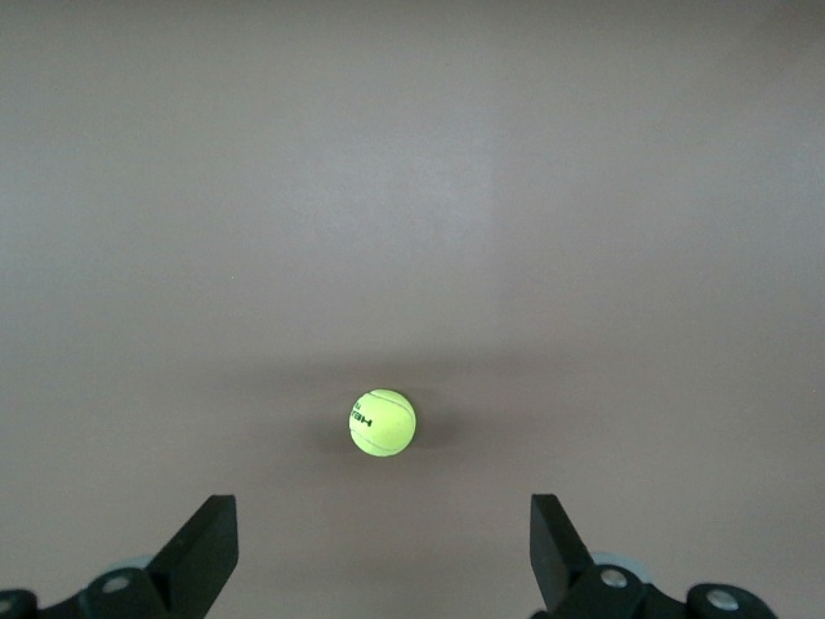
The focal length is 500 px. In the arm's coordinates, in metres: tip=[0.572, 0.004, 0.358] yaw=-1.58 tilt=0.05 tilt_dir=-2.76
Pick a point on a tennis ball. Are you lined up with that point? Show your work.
Tennis ball: pixel (382, 418)
Going straight down, the gripper lands at: (400, 329)
Error right in the picture ≈ -0.018 m
Error up in the picture ≈ -0.074 m
Picture right, in the arm's axes = (cos(yaw), sin(yaw)) = (cos(-1.58), sin(-1.58)) = (-0.009, -1.000)
Picture up, in the arm's axes = (-sin(yaw), cos(yaw)) = (1.000, -0.009)
Move = error right × picture right + error up × picture up = -0.018 × (-0.009, -1.000) + (-0.074) × (1.000, -0.009) = (-0.074, 0.019) m
New position = tip + move = (0.572, 0.004) + (-0.074, 0.019) = (0.498, 0.023) m
Length of the move = √((-0.074)² + 0.019²) = 0.076 m
Lined up (within 0.02 m)? 0.076 ≥ 0.02, so no
